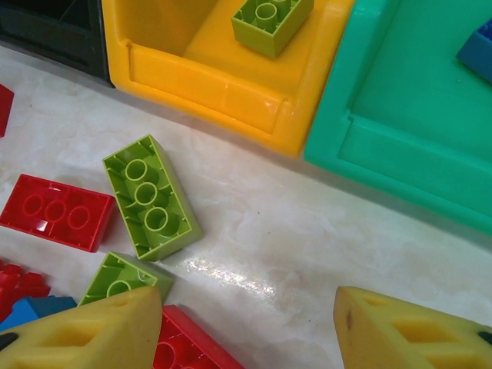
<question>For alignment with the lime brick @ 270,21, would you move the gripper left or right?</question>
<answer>Right.</answer>
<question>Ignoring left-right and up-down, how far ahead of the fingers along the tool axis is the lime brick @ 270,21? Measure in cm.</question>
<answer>It's 14.0 cm.</answer>
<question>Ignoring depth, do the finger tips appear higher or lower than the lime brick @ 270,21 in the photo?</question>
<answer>The finger tips are lower in the photo.</answer>
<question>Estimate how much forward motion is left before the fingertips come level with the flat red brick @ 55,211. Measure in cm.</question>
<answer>It's 8.0 cm.</answer>
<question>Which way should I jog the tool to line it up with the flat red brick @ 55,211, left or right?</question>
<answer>For the flat red brick @ 55,211, it's left.</answer>
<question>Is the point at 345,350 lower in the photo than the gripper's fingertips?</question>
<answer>Yes.</answer>
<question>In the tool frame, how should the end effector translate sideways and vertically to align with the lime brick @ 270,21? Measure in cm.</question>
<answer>Shift 1.5 cm to the right and 8.4 cm up.</answer>
